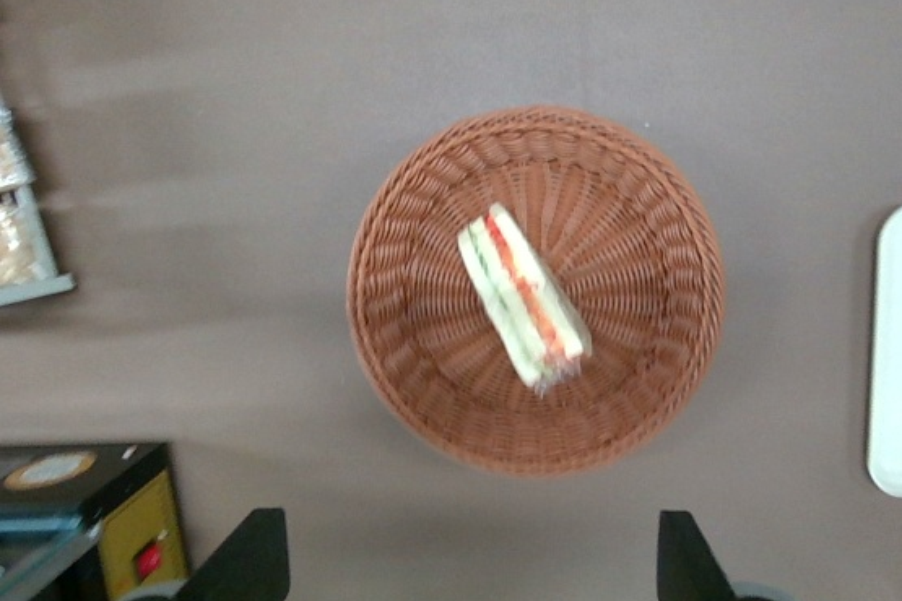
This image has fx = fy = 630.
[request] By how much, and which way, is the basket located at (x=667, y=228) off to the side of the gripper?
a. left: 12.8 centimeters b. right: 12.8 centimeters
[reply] b
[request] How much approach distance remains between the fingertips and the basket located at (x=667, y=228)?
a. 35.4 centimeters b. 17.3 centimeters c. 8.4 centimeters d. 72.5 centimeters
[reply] a
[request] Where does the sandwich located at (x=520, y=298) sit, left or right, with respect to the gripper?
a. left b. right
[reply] b
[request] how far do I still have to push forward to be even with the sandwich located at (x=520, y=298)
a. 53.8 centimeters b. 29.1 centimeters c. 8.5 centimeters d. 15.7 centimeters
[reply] b
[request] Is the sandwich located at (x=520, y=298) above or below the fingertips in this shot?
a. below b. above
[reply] b
